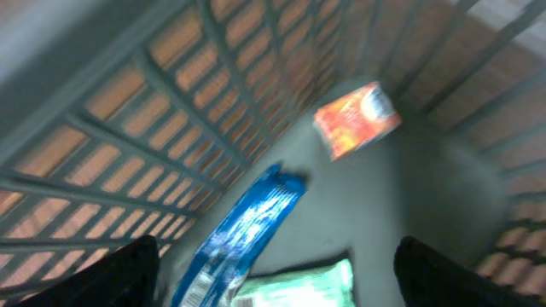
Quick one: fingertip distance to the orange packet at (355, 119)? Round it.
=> 23 cm
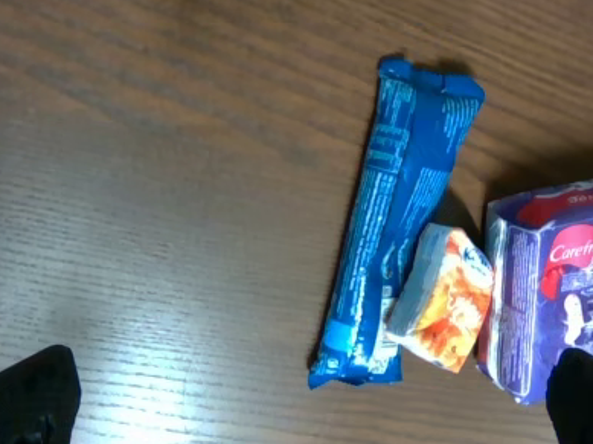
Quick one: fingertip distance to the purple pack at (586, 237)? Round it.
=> 24 cm
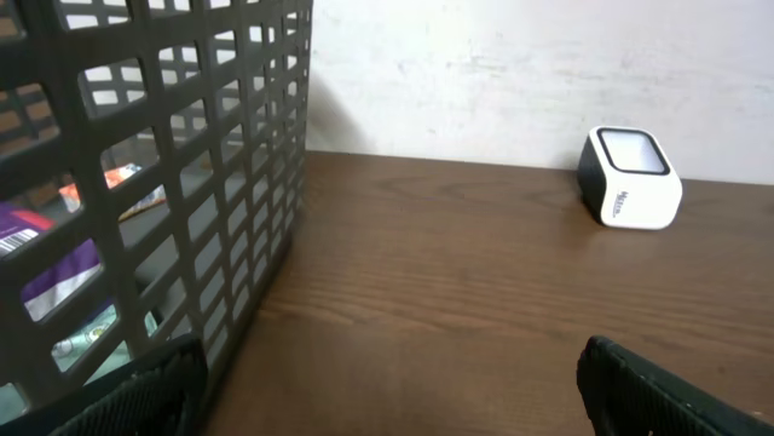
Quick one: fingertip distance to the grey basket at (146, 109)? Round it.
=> 12 cm
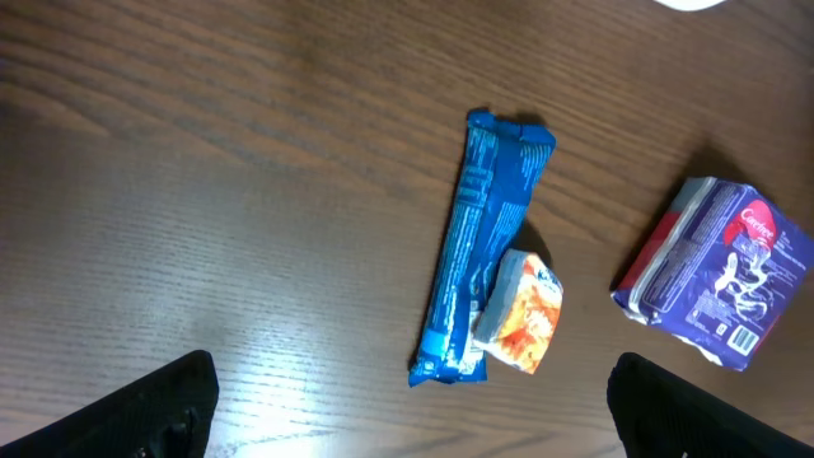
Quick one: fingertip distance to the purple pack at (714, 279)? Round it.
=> 31 cm
